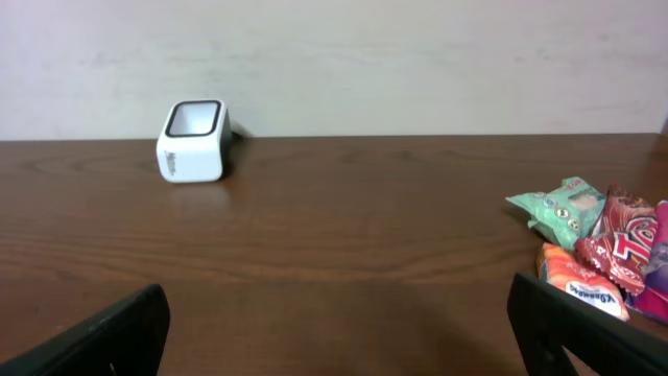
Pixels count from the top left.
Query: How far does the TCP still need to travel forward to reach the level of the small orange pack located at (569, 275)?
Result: 14.0 centimetres
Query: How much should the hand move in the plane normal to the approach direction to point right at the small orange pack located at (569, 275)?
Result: right: 18.6 centimetres, down: 10.1 centimetres
